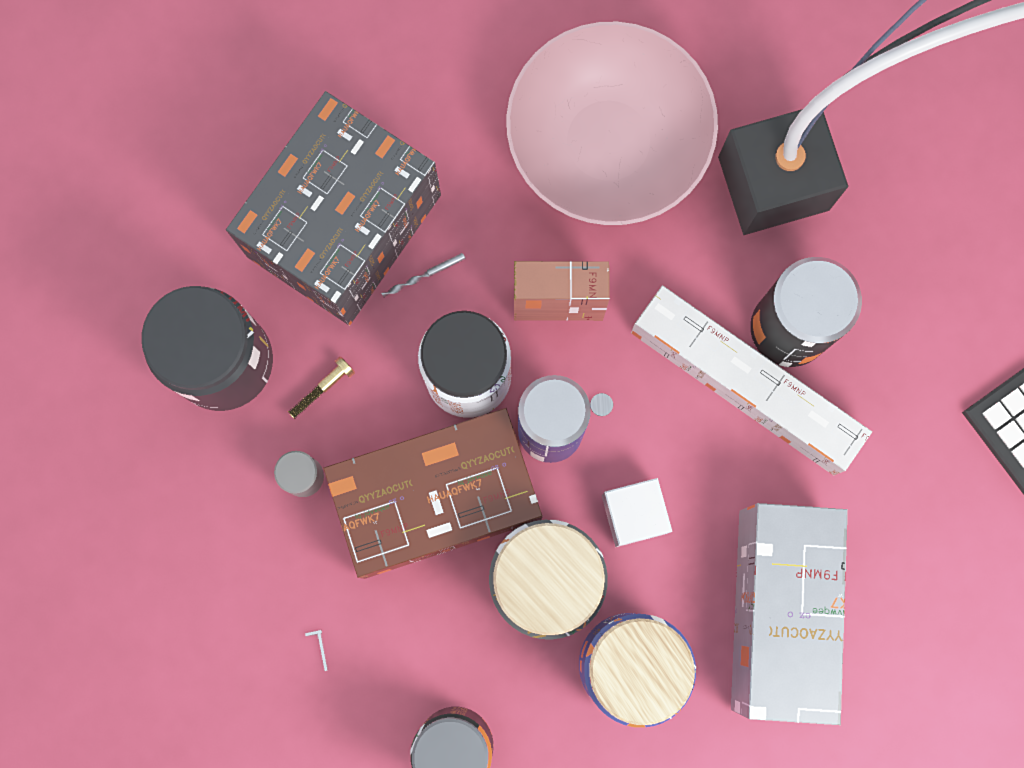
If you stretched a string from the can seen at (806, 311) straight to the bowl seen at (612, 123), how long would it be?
~0.26 metres
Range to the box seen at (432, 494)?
~1.14 metres
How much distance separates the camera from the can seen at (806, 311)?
~1.10 metres
